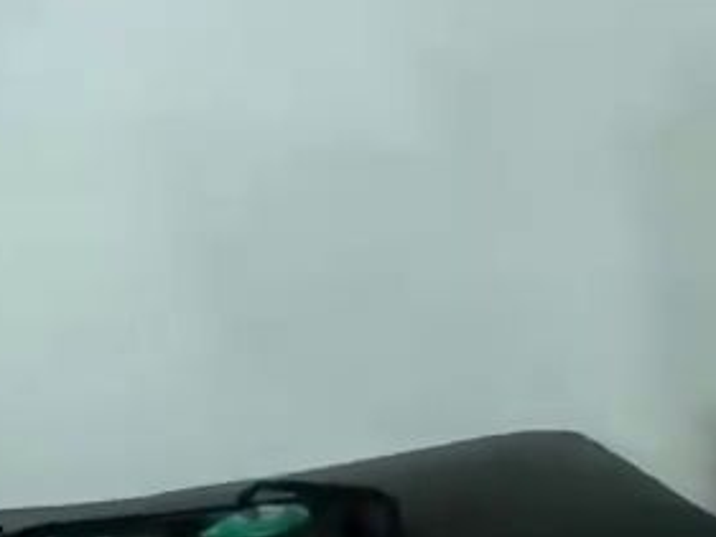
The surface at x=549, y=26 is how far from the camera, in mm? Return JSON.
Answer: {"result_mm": 581}
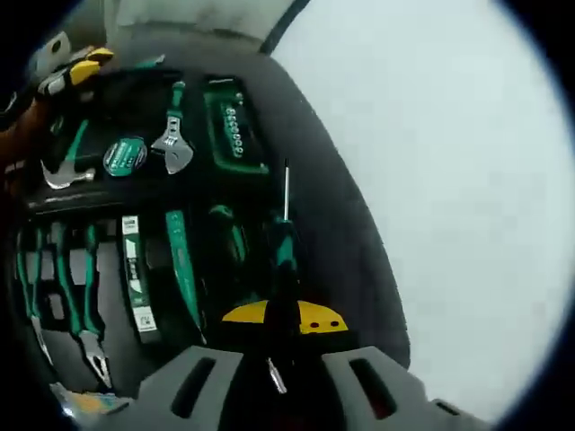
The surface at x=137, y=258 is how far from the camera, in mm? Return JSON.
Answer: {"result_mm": 122}
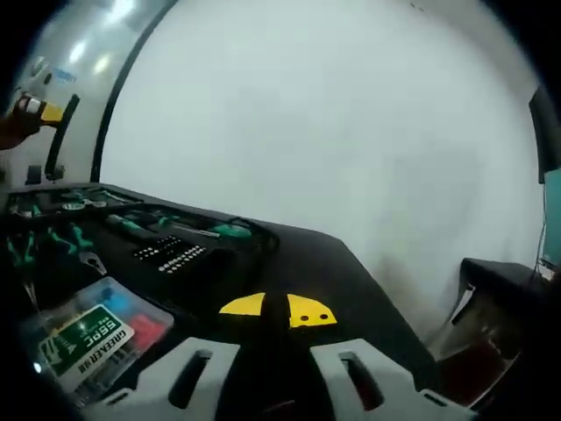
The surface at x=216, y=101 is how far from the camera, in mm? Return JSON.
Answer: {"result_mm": 555}
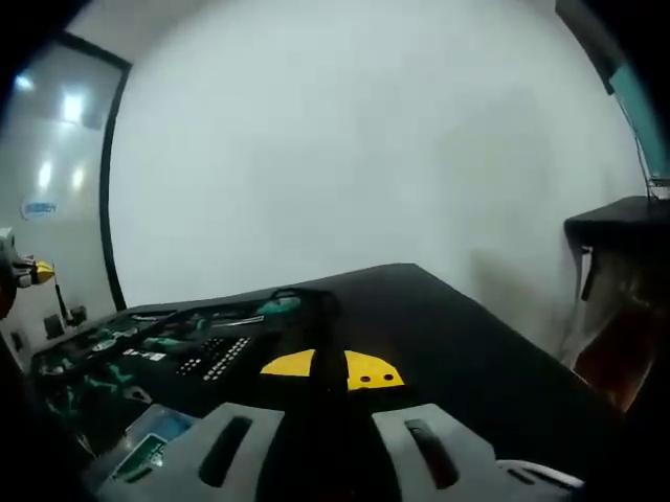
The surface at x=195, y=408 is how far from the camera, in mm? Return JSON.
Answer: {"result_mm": 98}
